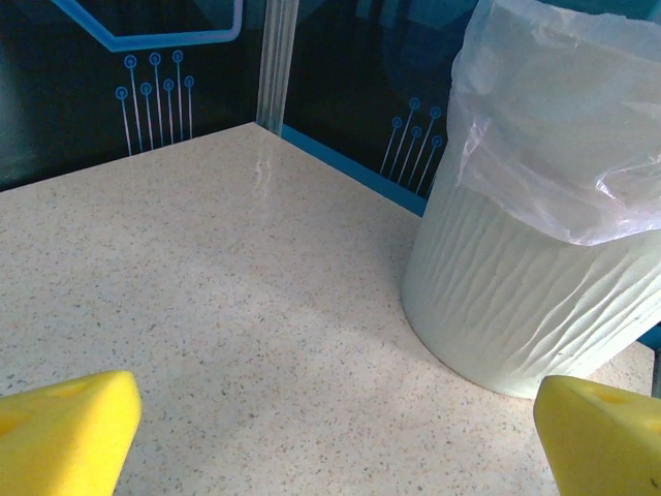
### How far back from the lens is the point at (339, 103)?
I'd estimate 697 mm.

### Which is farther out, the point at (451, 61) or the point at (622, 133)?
That would be the point at (451, 61).

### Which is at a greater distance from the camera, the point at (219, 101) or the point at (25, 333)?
The point at (219, 101) is deeper.

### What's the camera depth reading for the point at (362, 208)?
598 mm, roughly.

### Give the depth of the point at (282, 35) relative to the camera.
The point at (282, 35) sits about 683 mm away.

